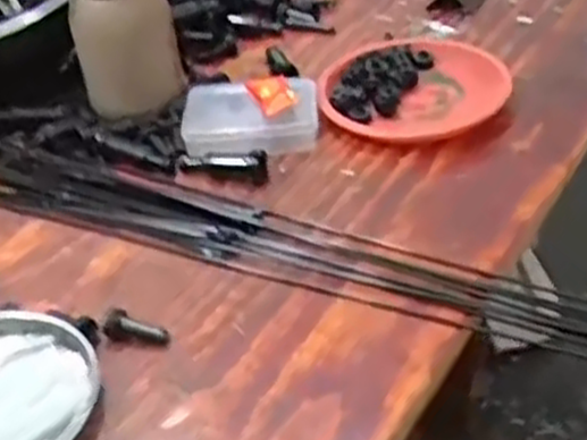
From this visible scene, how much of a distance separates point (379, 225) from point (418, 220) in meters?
0.03

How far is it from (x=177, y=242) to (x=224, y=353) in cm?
12.1

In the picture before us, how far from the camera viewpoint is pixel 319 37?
33.59 inches

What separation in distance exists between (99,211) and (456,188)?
26.3cm

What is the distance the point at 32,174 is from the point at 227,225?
181 millimetres

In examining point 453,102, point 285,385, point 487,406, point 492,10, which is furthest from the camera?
point 487,406

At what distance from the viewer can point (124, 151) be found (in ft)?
2.28

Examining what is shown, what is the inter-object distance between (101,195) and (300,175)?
14.9 cm

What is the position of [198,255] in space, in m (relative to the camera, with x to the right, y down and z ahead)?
(-0.065, 0.024, 0.614)

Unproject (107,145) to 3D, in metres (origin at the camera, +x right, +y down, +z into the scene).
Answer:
(-0.143, -0.057, 0.698)

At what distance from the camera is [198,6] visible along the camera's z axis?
83.9 cm

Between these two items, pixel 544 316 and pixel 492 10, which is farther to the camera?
pixel 492 10

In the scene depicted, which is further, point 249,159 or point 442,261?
point 249,159

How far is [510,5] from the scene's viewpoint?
88.2cm

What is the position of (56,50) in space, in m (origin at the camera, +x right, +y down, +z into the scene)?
(-0.195, -0.140, 0.750)

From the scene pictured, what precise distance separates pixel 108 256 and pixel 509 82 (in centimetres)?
34.9

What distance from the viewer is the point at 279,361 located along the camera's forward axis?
0.53 meters

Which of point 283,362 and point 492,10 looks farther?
point 492,10

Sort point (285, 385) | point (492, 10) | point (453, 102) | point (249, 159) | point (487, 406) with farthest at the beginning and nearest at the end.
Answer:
point (487, 406) → point (492, 10) → point (453, 102) → point (249, 159) → point (285, 385)

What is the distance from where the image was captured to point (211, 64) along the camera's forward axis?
838 millimetres

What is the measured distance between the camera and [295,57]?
2.737 feet

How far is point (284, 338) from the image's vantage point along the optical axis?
54.2 cm

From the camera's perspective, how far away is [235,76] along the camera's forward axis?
79.7 cm
